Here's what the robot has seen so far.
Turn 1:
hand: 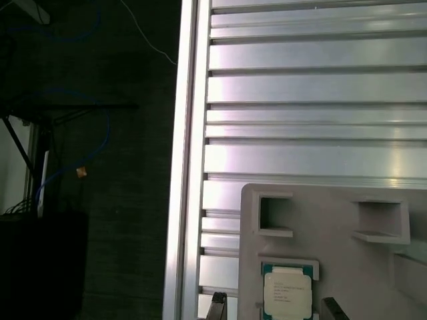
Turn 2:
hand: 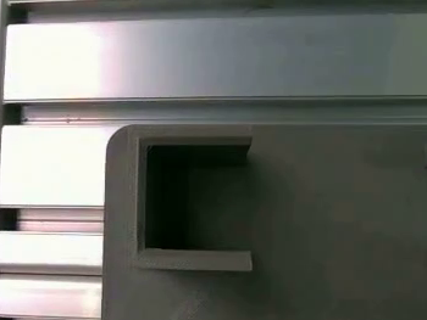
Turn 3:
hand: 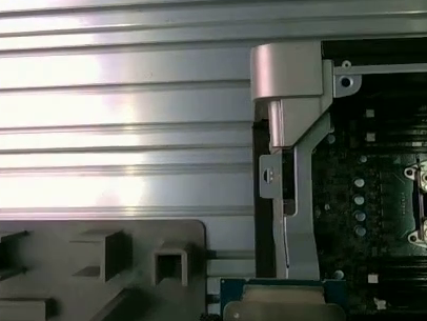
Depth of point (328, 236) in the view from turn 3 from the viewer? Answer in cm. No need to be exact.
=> 36 centimeters or so.
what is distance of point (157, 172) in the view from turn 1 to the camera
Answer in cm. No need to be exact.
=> Maybe 120 centimeters.
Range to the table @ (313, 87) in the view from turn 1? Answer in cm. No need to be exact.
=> It's about 29 centimeters away.
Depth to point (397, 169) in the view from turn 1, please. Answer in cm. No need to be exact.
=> 28 centimeters.
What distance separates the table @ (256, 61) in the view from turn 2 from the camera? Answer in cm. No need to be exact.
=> 18 centimeters or so.
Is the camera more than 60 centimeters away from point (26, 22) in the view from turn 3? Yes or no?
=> No
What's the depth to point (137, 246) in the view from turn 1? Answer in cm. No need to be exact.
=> Approximately 118 centimeters.
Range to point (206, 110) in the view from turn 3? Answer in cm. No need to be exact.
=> The depth is 39 centimeters.
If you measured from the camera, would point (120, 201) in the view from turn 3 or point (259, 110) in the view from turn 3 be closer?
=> Looks like point (259, 110) in the view from turn 3.
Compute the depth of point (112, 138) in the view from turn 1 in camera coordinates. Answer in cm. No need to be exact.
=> 121 centimeters.
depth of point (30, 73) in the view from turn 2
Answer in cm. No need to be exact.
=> Estimated at 17 centimeters.
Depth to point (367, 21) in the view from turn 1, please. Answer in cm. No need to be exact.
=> The camera is 29 centimeters from point (367, 21) in the view from turn 1.
